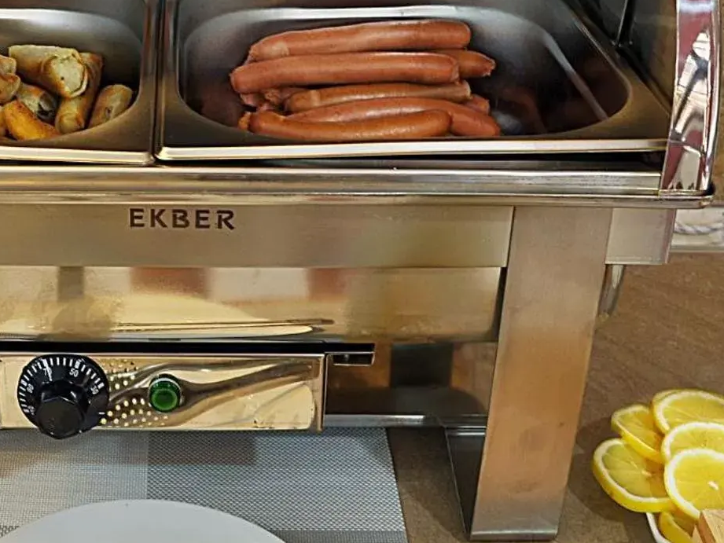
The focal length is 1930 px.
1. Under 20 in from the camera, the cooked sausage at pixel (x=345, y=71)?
Nope.
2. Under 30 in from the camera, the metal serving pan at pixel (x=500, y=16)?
Nope.
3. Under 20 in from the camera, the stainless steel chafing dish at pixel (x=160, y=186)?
Nope.
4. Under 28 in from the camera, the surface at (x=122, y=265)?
Nope.
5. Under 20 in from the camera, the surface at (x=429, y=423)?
Nope.
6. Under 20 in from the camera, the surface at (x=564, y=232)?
Nope.
